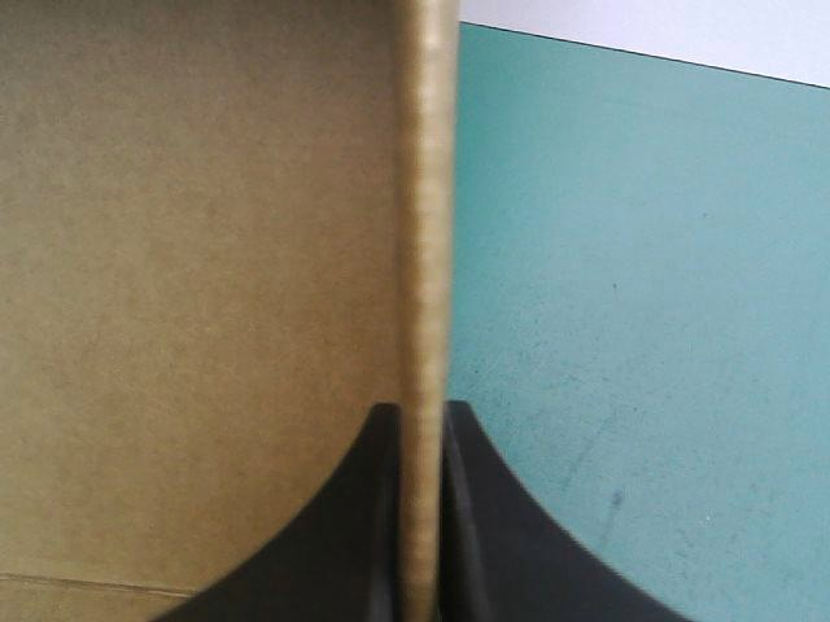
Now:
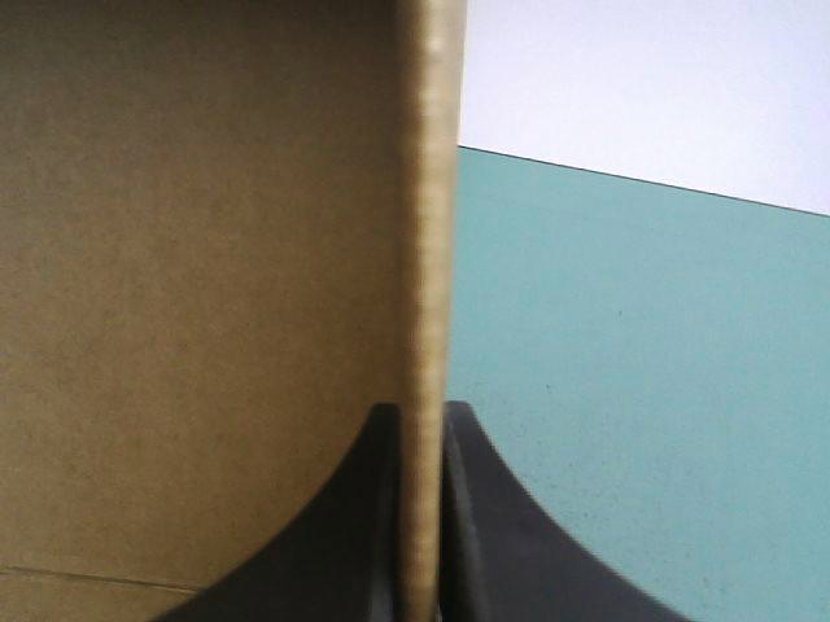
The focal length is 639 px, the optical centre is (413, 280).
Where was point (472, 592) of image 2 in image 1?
on the gripper
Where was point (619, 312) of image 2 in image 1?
[694, 209]
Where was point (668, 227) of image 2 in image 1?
[766, 119]
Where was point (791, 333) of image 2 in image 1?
out of view
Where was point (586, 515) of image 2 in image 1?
[626, 402]
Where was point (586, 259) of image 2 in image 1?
[666, 153]
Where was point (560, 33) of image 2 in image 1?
out of view
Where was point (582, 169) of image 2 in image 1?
[677, 56]
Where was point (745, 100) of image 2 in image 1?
out of view
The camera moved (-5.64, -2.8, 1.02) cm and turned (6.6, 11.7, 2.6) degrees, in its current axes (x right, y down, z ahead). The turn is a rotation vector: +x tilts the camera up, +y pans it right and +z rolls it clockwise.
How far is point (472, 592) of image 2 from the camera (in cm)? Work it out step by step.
Match in image 1: it moves with the camera, so can't triangulate
Depth ≈ 6.4 cm
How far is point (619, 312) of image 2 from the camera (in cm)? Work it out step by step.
Match in image 1: (694, 209)
Lens distortion: small
Corrected for the turn = (694, 209) rotated by (-6.6, -11.7, -2.6) degrees = (546, 276)
Disparity in x = 546 - 619 = -73 px
Pixels from centre = 546 - 413 = 133 px
Depth = (focal length * move right - pixels from centre * move ahead) / disparity = (639 * (-5.64) - 133 * 1.02) / (-73) = (-3603.96 - 135.66) / (-73) = -3739.62 / (-73) = 51.2 cm
